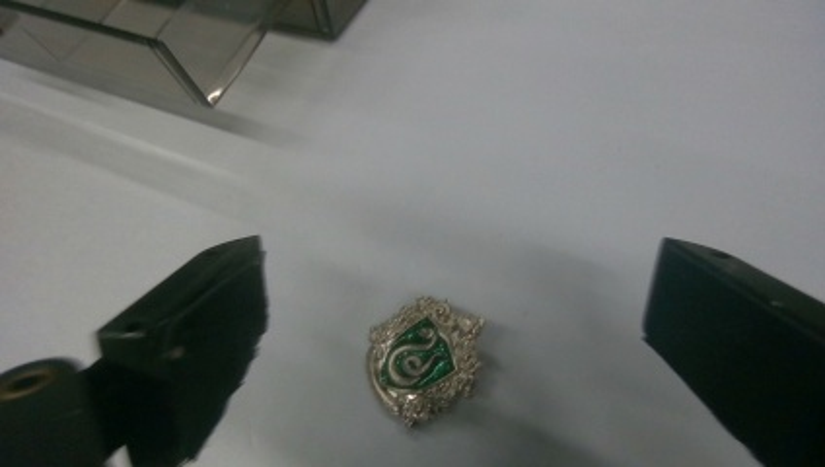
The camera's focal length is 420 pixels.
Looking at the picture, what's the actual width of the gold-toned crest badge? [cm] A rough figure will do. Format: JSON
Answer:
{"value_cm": 4}
